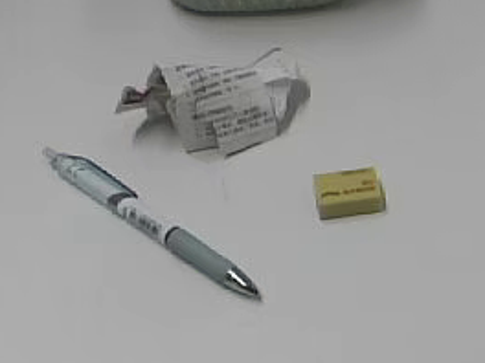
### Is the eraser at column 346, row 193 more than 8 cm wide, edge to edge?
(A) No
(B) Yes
A

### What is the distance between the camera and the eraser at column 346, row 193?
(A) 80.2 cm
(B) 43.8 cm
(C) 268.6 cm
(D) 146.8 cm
B

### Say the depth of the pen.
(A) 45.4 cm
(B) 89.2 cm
A

